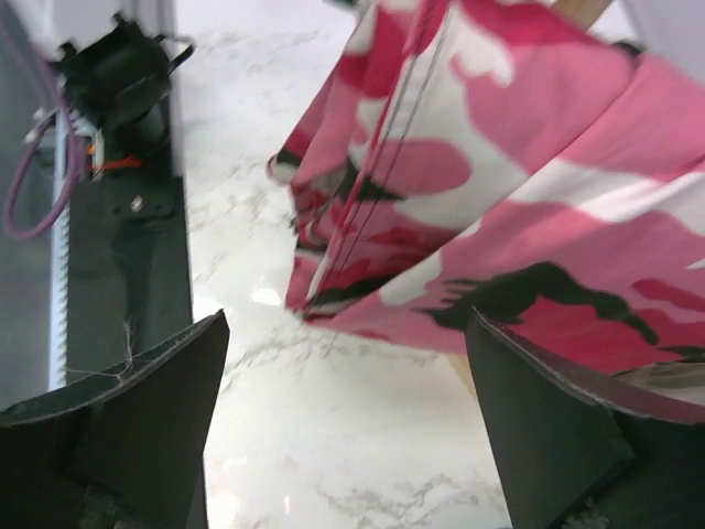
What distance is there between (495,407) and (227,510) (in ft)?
1.157

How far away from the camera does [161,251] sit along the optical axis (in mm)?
443

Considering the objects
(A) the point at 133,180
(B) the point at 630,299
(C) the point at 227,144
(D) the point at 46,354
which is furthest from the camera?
(C) the point at 227,144

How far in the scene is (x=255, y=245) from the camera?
466 mm

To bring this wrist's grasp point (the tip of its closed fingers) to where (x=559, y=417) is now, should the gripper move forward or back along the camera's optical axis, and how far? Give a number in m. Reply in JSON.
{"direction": "back", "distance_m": 0.065}

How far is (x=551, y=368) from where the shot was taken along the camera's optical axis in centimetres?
9.3

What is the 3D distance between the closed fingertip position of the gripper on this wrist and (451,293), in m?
0.082

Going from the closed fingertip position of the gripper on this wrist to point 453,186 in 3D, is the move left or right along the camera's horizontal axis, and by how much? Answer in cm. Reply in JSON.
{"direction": "right", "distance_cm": 4.1}

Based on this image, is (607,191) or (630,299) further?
(630,299)

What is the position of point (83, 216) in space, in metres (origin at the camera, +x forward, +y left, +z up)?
(0.440, 0.276, 0.050)

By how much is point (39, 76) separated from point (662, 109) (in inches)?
23.22

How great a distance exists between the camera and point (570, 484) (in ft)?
0.262

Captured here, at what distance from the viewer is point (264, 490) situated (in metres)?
0.393

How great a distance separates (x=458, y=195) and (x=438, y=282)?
0.165 ft

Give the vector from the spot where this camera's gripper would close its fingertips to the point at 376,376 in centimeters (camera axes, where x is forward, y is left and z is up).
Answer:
(29.5, -2.8, -9.3)

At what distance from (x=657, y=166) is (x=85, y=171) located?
1.651 ft

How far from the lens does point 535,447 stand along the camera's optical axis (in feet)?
0.309

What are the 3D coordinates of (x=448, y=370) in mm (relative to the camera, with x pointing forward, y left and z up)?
(459, -105, -112)

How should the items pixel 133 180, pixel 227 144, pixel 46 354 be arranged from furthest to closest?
pixel 227 144 → pixel 133 180 → pixel 46 354

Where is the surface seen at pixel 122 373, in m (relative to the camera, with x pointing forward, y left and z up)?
(0.094, 0.050, -0.024)

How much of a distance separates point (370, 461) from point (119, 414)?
0.379 m

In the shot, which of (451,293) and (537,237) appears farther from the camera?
(451,293)

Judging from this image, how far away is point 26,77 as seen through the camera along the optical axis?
1.568 feet

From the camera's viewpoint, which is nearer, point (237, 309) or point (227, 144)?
point (237, 309)

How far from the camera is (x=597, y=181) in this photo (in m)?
0.155

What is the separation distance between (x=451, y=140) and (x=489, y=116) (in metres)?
0.014

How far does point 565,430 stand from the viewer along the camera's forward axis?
81 mm
